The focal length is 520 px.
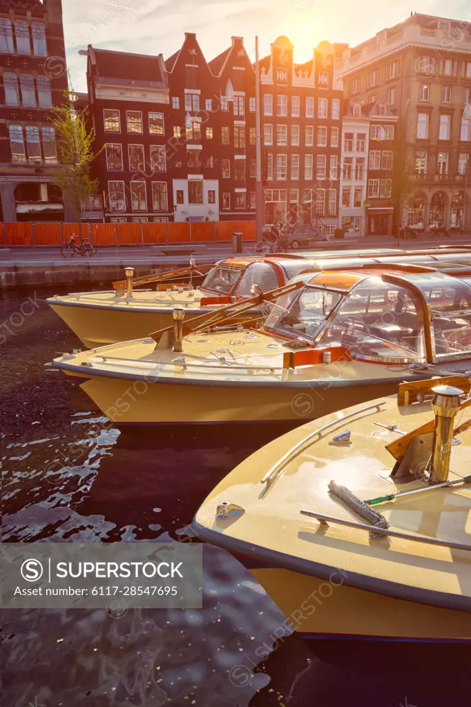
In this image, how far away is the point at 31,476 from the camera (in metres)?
7.08

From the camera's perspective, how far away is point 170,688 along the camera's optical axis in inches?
151

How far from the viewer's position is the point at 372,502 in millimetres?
3740

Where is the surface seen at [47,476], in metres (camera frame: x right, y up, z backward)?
(-2.55, -1.67, -7.06)

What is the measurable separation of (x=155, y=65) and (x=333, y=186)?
18.3m

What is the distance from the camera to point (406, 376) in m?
6.93

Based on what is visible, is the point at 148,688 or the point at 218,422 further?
the point at 218,422

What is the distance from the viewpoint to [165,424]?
775cm

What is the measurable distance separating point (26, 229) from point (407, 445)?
1220 inches

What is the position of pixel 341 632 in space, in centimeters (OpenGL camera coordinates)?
(72, -189, -354)

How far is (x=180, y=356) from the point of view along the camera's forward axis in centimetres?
789

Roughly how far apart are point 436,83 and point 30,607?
55.5 metres

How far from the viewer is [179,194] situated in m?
43.9

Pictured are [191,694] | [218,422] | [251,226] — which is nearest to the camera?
[191,694]

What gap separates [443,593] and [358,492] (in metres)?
1.01

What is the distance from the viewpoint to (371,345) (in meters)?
7.41

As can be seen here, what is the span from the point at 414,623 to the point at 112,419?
545cm

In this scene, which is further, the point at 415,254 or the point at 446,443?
the point at 415,254

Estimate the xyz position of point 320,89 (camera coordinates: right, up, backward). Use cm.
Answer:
(758, 2348, -4638)

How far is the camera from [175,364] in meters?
7.48

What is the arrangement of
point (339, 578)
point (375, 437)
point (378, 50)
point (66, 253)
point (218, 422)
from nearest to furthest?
point (339, 578) < point (375, 437) < point (218, 422) < point (66, 253) < point (378, 50)

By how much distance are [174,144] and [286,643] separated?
43873 mm
